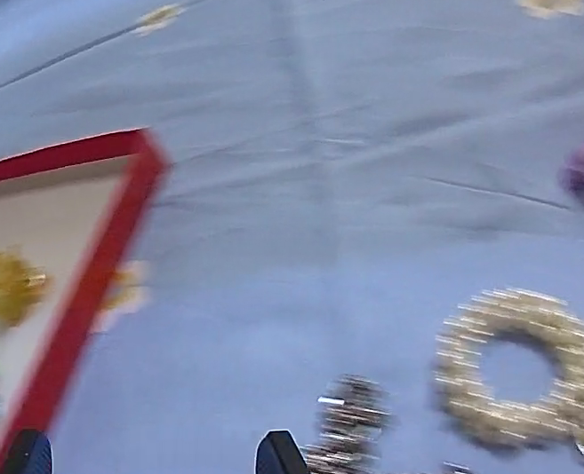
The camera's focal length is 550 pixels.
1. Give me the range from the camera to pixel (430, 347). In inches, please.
8.0
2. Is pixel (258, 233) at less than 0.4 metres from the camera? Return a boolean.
true
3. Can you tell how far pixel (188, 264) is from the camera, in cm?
26.4
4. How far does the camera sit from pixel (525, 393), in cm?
17.7
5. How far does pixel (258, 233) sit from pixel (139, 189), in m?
0.076
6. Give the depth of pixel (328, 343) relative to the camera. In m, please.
0.215
